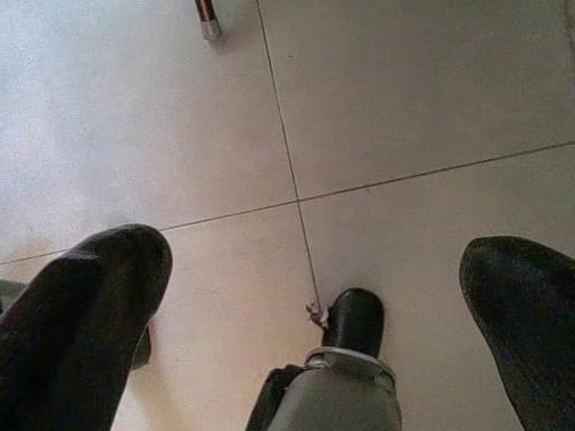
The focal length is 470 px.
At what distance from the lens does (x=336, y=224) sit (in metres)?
0.639

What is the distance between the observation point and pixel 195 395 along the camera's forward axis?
652 mm

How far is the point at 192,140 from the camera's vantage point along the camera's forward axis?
0.668 meters

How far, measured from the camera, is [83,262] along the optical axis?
0.245ft

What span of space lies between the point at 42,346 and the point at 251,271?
595mm

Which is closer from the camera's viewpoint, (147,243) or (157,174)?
(147,243)

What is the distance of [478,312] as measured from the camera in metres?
0.100

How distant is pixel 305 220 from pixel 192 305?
7.79 inches

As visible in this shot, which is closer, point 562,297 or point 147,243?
point 562,297

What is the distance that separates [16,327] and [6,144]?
2.549ft

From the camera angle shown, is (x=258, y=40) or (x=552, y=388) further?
(x=258, y=40)

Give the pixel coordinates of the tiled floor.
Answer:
[418, 97]

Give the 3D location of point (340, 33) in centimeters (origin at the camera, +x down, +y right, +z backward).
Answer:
(-24.2, 7.1, -63.8)

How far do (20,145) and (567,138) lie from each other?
76.5cm

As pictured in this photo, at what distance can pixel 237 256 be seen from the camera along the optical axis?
65.6 cm

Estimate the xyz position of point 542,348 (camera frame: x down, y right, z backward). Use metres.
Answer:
(0.022, 0.041, -0.078)

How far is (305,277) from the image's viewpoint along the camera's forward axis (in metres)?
0.643

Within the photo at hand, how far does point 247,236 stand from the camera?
655 mm
